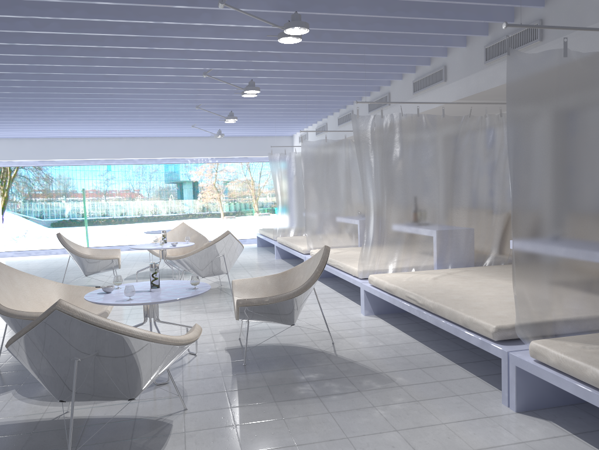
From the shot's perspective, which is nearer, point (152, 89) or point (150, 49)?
point (150, 49)

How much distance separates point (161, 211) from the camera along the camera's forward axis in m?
13.1

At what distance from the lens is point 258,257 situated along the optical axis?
9.46 metres

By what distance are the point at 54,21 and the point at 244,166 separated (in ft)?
31.3

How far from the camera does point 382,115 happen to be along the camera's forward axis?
4.84 m

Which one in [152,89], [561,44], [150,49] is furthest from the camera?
[152,89]

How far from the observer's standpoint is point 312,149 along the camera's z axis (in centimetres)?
693

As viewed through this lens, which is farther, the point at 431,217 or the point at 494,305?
the point at 431,217

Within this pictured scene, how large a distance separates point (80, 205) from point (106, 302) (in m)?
10.4

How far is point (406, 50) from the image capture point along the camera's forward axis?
5038 mm

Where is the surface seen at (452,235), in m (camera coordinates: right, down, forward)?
(1.50, 0.11, 5.10)

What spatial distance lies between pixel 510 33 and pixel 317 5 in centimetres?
163

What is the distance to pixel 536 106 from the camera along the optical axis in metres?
2.65

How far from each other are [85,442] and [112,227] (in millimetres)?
11012

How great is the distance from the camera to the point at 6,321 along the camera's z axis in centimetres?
332

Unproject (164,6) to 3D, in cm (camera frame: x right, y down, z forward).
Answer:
(-92, -148, 352)

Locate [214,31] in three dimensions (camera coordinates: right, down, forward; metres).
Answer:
(-0.70, -1.59, 4.27)

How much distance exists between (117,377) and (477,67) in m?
3.93

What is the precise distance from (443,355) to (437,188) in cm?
185

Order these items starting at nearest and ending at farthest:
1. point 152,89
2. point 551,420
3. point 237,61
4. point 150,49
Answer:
point 551,420 < point 150,49 < point 237,61 < point 152,89

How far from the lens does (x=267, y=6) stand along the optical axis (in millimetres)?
3665

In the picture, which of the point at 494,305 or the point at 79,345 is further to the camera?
the point at 494,305

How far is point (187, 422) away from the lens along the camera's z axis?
2687 mm
